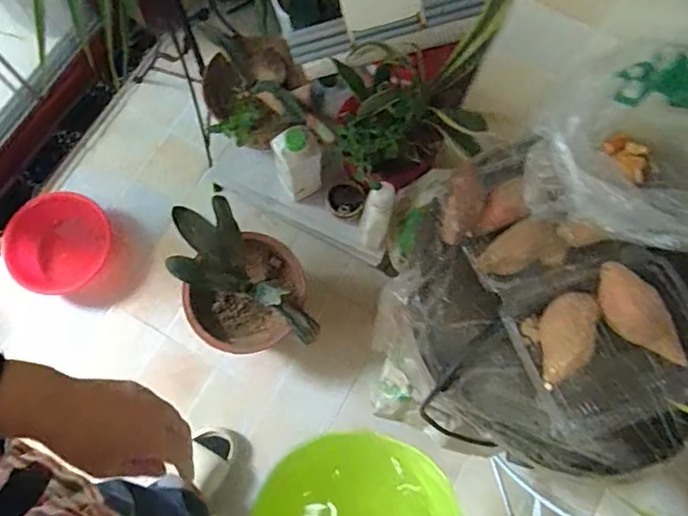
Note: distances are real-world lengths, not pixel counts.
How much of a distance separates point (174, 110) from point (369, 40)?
67.8cm

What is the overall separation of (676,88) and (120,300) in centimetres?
125.7

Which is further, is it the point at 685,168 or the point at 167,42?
the point at 167,42

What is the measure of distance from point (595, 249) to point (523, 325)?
133 mm

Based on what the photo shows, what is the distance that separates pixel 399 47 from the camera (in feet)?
3.360

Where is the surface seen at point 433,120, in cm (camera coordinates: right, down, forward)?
(16.8, -26.0, 101.0)

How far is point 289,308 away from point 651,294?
70.2 centimetres

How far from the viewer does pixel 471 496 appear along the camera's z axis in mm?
1252

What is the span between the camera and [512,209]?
27.43 inches

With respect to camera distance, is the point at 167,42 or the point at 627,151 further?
the point at 167,42

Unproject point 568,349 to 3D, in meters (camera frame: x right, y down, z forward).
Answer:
(0.258, 0.105, 0.634)

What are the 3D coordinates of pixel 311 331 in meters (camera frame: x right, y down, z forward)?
(-0.070, 0.157, 1.156)

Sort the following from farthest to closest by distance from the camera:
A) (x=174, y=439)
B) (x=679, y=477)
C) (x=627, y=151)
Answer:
(x=679, y=477) → (x=627, y=151) → (x=174, y=439)

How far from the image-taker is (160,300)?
136.2 cm

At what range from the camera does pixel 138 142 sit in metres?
1.458

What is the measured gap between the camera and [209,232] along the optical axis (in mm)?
1071

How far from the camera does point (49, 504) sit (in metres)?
0.540

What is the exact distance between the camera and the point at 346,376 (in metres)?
1.343

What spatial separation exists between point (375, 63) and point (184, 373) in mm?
853

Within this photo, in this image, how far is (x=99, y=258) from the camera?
1.350 meters

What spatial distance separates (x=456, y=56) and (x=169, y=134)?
0.842 meters

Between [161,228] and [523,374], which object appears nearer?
[523,374]

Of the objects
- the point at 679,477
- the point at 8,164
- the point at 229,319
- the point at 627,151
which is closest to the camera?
the point at 627,151
